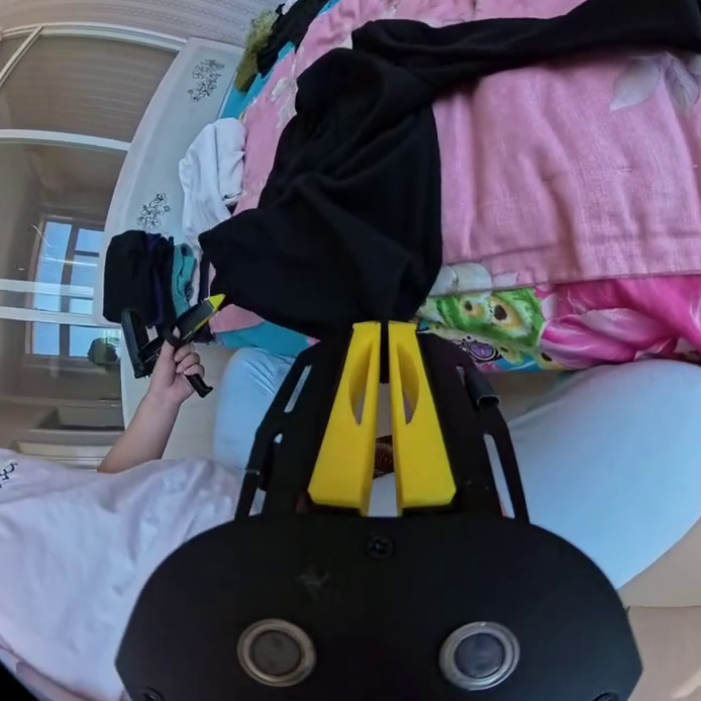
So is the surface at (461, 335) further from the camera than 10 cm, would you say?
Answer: Yes.
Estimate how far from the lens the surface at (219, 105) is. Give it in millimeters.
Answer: That's 1309 mm.
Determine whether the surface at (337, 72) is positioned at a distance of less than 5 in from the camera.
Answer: No.
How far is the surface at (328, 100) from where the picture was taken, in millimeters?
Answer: Maybe 302 mm.
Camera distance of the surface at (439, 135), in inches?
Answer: 8.2 in from the camera.
